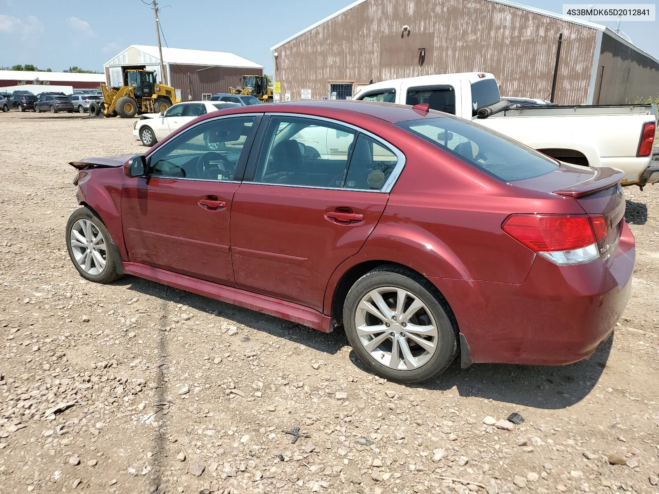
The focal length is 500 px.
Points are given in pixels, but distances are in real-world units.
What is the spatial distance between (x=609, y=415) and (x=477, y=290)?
3.50 ft

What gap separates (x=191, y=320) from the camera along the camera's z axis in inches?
159

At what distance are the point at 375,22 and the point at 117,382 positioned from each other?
27.7 m

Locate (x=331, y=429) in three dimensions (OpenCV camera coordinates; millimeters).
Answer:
(10, 1002, 2725)

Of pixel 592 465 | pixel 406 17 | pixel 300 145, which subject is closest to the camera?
pixel 592 465

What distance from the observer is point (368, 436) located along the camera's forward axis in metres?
2.67

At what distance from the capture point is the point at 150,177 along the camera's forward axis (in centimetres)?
408

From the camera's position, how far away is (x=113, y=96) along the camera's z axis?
33.8m

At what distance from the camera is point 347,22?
28.1 meters

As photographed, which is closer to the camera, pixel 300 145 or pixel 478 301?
pixel 478 301

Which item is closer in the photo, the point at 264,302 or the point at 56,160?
the point at 264,302

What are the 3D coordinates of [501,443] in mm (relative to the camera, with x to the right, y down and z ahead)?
(898, 1027, 2590)

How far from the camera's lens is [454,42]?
25406 mm

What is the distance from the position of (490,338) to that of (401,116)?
60.0 inches

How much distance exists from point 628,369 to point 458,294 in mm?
1473

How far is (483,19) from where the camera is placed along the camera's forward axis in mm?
24344

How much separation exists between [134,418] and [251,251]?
128cm

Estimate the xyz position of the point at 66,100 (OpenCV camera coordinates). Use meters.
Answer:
(-22.00, -12.23, 41.50)

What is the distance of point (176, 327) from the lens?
12.9 feet

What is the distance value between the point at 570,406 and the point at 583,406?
0.25 ft

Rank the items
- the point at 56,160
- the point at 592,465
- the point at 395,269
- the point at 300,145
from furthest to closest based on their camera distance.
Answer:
1. the point at 56,160
2. the point at 300,145
3. the point at 395,269
4. the point at 592,465

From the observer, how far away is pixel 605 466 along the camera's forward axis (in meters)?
2.40
